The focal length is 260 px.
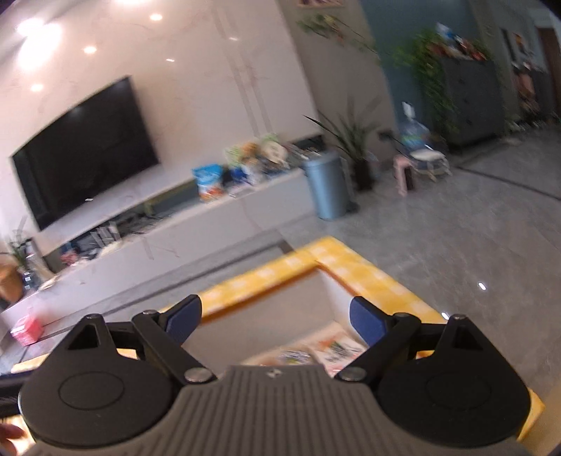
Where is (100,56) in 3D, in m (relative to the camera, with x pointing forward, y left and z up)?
(1.211, 1.249, 1.269)

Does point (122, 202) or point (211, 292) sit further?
point (122, 202)

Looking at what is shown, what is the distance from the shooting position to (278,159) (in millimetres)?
1726

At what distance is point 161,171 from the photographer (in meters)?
1.647

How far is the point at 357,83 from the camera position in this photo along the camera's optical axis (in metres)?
1.766

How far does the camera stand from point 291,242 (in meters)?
1.512

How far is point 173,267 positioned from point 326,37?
202.8 centimetres

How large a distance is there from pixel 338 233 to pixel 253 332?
1.164 meters

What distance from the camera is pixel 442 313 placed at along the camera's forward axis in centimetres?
74.1

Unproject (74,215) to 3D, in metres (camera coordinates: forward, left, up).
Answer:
(1.557, 1.522, 0.151)

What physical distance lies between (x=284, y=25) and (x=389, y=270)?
179.9 cm

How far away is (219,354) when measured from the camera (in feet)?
1.095

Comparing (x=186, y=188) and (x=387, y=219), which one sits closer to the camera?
(x=387, y=219)

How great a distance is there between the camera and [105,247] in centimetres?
161.9

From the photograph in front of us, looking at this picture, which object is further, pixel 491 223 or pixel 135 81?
pixel 135 81

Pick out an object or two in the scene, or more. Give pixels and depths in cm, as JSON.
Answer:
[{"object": "packets", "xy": [316, 351], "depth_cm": 30.7}, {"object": "box", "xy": [326, 281], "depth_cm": 33.7}]

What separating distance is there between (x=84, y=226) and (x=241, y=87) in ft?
5.045

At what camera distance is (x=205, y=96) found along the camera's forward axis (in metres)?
1.553
